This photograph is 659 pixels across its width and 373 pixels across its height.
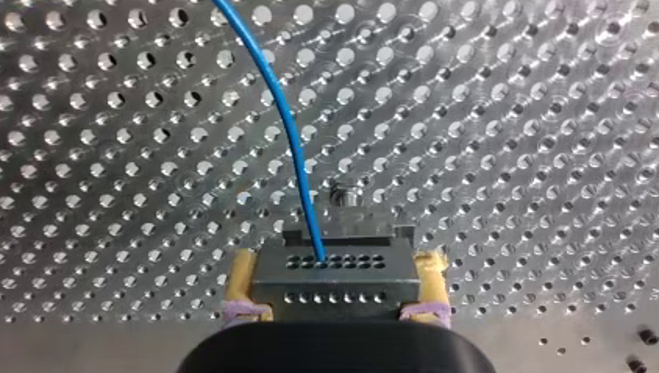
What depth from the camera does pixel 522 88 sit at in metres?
0.244

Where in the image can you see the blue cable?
(291, 130)

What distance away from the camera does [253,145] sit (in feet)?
0.855

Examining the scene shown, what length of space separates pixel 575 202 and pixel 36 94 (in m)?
0.303

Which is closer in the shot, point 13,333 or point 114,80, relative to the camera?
point 114,80

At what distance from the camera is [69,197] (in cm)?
27.7

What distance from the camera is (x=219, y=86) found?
0.245 m

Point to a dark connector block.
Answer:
[334, 280]

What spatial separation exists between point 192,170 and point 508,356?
0.829ft

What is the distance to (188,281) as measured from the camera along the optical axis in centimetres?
30.5

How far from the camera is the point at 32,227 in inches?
11.24

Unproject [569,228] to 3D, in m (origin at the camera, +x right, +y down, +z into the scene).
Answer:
(0.145, 0.026, 0.285)

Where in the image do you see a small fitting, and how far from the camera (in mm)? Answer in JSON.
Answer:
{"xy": [342, 192], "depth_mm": 266}

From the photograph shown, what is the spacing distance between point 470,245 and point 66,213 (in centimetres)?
24.5

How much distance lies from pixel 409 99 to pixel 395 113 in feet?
0.034

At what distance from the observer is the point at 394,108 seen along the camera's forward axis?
0.250 metres

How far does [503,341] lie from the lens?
0.327 metres

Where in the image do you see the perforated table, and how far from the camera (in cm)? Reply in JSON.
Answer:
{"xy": [505, 116], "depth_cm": 25.1}

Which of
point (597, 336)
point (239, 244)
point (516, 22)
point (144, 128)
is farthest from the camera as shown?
point (597, 336)

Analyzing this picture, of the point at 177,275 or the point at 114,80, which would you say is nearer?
the point at 114,80

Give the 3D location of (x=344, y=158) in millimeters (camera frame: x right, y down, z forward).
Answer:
(8, -16, 263)
